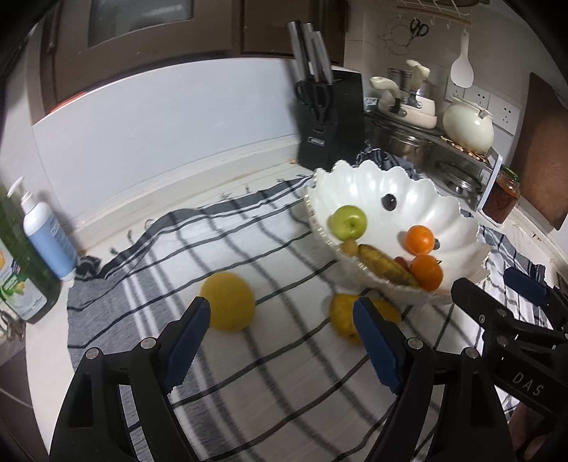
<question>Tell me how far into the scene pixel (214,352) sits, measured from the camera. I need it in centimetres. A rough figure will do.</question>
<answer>I'd say 19 centimetres.</answer>
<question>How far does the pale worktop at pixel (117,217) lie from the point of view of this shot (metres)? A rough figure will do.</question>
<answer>About 0.30 metres.</answer>
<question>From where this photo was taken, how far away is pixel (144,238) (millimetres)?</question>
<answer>About 281 millimetres.</answer>
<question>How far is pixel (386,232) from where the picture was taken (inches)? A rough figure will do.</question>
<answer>I'd say 12 inches.</answer>
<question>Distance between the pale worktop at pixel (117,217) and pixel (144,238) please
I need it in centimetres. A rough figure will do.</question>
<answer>Close to 9 centimetres.</answer>
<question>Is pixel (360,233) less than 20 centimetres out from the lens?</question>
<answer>No.</answer>
